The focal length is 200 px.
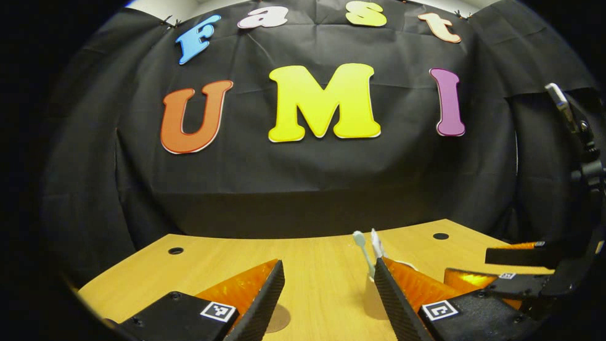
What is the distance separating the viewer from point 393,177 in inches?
22.98

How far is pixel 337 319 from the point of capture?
0.23m

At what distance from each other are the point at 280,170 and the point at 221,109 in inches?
12.34

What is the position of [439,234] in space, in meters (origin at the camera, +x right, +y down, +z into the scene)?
(0.436, 0.233, 0.496)

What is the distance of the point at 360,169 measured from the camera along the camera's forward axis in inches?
23.04

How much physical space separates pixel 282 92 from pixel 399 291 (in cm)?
64.1

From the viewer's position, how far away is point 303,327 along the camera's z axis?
215 millimetres

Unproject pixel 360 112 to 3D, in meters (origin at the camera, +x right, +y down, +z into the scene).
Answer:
(0.176, -0.212, 0.583)

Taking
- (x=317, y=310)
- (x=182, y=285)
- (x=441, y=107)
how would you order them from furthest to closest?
1. (x=441, y=107)
2. (x=182, y=285)
3. (x=317, y=310)

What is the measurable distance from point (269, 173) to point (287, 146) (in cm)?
10.7

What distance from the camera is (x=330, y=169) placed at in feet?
1.92

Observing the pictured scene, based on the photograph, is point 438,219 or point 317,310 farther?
point 438,219

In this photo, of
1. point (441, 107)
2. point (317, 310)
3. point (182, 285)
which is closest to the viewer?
point (317, 310)

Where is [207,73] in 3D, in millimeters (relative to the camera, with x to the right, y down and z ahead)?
(-378, -420, 603)

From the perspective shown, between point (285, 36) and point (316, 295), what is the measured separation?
0.91 metres

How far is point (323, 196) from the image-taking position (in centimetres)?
58.6

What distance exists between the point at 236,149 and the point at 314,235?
1.294 ft

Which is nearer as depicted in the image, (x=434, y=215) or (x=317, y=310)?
(x=317, y=310)

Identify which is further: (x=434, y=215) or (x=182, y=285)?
(x=434, y=215)

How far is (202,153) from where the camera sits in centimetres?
58.0

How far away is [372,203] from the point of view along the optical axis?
59.1 cm

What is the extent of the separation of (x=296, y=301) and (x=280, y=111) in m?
0.57

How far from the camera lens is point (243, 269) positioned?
409mm
